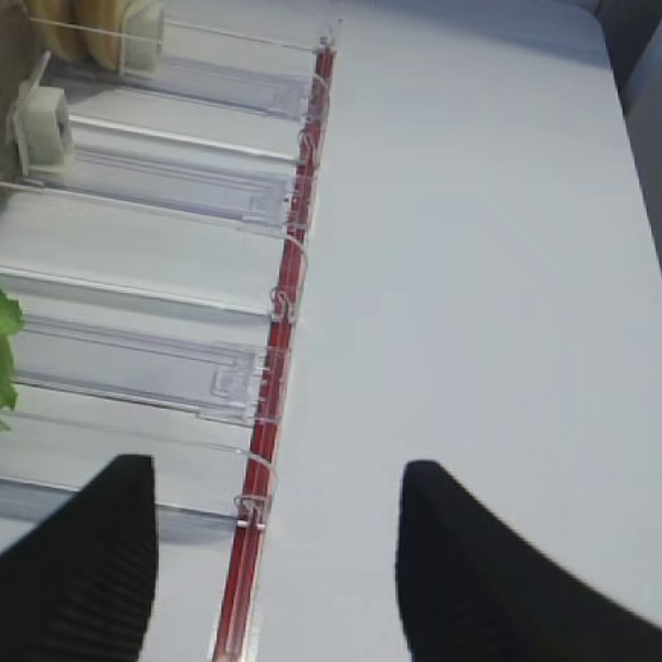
tool tip to the red strip located at 281,305 along axis: 0.240 metres
